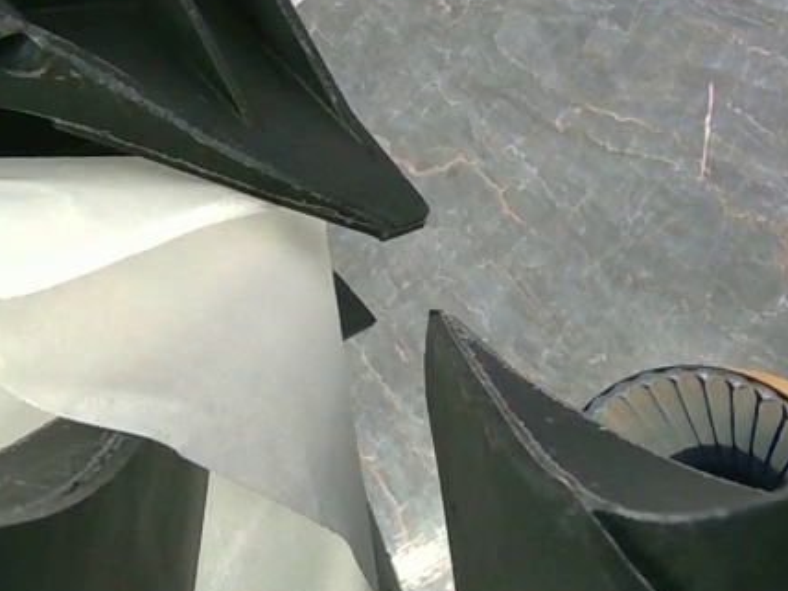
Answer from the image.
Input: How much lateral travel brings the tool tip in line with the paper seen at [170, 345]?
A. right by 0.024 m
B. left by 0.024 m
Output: B
